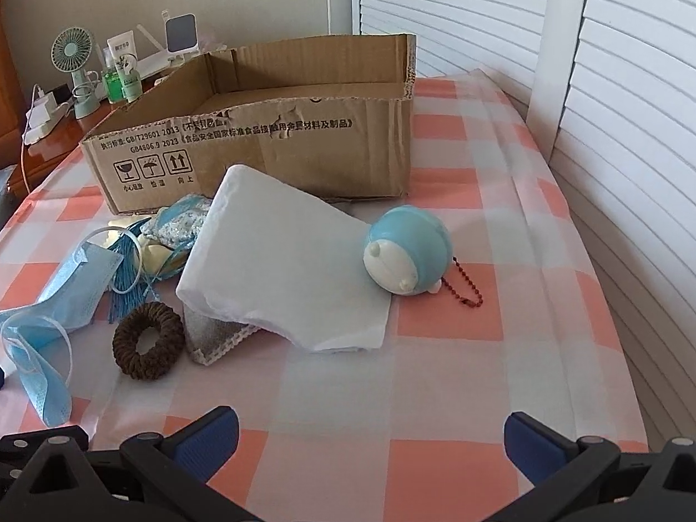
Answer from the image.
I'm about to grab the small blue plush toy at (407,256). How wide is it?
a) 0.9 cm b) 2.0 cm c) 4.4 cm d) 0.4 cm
c
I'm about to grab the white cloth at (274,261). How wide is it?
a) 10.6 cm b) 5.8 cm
a
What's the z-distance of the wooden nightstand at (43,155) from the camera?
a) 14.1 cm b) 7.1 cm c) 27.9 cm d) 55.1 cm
d
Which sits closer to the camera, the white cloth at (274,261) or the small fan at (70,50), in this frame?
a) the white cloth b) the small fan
a
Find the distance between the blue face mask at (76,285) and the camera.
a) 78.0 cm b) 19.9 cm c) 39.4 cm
b
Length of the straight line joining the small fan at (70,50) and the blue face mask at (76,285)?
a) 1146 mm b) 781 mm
b
